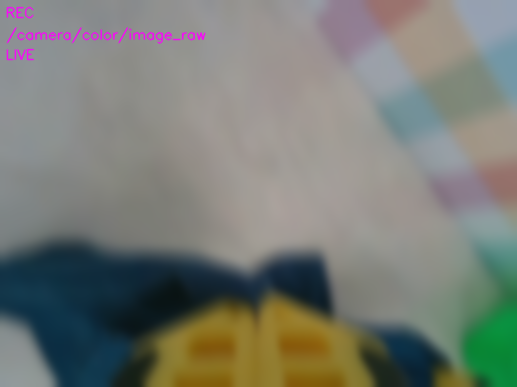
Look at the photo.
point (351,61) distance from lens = 51 centimeters
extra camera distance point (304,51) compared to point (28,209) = 19 centimeters
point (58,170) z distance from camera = 30 centimeters
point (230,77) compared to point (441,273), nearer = point (230,77)
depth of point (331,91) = 50 centimeters
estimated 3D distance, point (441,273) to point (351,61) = 40 centimeters
